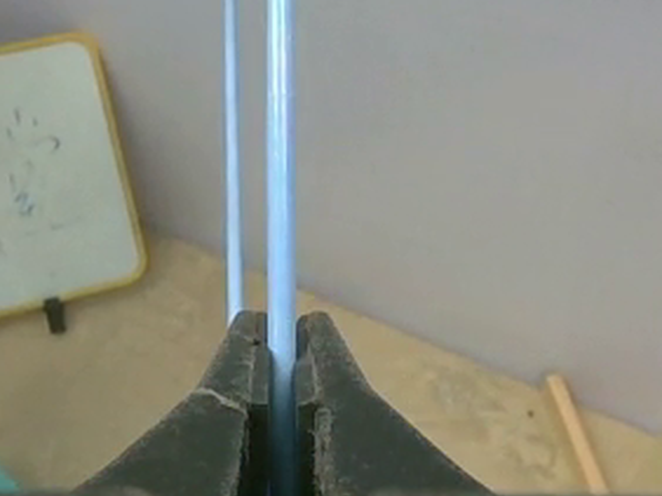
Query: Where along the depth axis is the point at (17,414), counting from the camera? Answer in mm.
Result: 714
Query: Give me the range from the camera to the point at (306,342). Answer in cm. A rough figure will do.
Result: 13
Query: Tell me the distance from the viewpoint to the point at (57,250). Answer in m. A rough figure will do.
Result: 0.75
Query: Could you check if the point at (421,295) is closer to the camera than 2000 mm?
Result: Yep.
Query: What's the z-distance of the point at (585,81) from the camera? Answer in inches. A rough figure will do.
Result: 21
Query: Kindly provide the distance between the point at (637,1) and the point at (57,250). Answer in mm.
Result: 487
